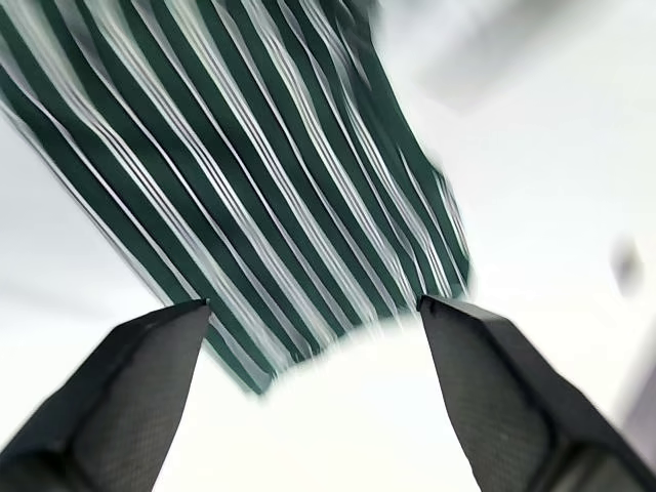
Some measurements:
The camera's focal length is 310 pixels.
- is the spot at pixel (144, 467) nearer to camera compared to the spot at pixel (198, 51)
True or false?
- True.
- How far from the camera would you say the spot at pixel (127, 256) is? Round it.
- 17 cm.
- Find the distance between the spot at pixel (303, 275) and the camera. Round it.
- 21 cm.
- Distance of the spot at pixel (259, 183) from the lens? Round it.
- 19 cm.
- Please estimate how far the spot at pixel (144, 467) lies from the spot at pixel (303, 275). Round it.
- 15 cm.
- Camera-to-spot at pixel (157, 279) range? Round it.
- 18 cm.
